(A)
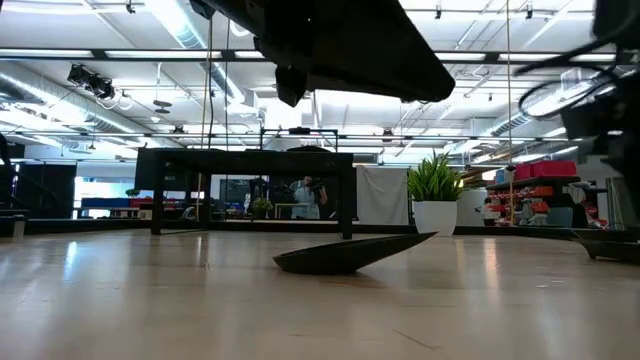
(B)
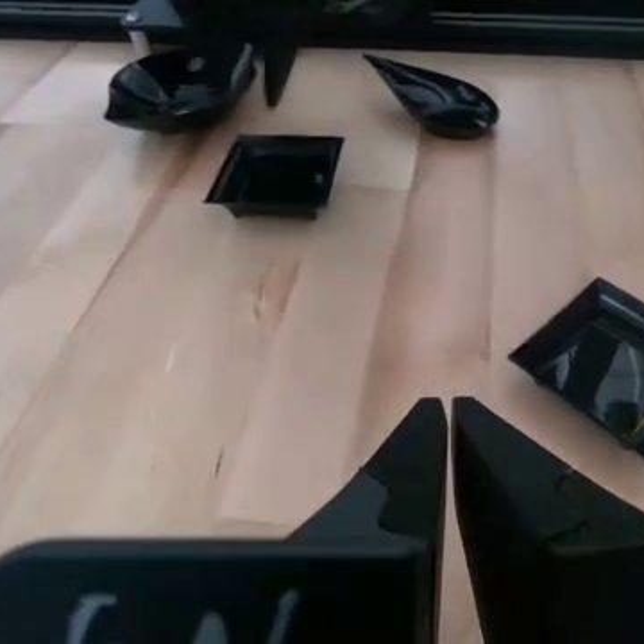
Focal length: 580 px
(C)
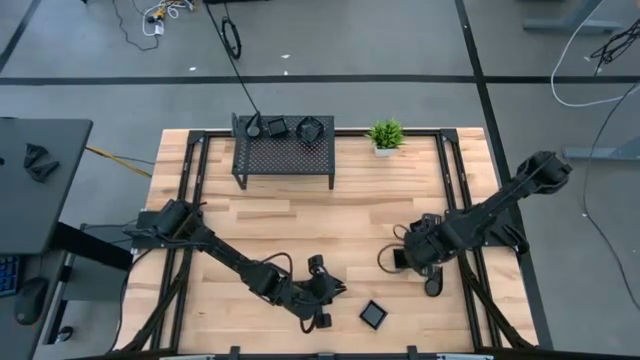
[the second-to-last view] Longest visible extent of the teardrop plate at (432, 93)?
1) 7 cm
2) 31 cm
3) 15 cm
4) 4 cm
1
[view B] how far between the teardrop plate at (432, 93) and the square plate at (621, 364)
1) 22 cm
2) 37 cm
1
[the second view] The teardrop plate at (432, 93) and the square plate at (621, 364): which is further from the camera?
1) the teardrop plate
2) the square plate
1
